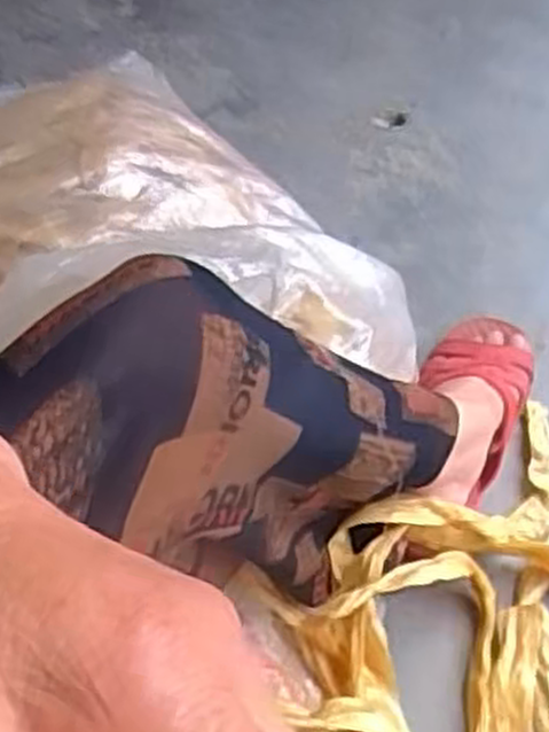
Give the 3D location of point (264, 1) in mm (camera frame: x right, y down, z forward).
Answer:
(-15, -482, 1185)

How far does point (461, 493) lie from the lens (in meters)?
0.740

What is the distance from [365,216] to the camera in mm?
967

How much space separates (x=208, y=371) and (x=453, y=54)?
0.833 m

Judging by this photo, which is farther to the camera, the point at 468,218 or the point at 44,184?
the point at 468,218

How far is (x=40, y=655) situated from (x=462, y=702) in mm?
592

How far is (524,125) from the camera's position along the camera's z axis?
41.60 inches

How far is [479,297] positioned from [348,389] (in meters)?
0.387

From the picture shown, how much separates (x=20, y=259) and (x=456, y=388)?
1.168 feet

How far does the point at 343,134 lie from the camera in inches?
40.78

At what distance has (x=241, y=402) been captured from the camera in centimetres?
44.8

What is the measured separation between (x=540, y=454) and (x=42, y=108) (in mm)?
559

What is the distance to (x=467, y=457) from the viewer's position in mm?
719

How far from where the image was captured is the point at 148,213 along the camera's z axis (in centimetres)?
77.4

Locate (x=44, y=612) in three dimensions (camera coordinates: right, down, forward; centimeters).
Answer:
(-4.2, 4.4, 16.5)

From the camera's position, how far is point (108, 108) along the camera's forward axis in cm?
86.3

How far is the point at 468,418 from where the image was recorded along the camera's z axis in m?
0.720

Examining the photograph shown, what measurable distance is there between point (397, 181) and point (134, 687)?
0.893m

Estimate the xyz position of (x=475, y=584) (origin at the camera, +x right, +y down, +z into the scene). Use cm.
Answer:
(14.8, 16.2, 72.1)
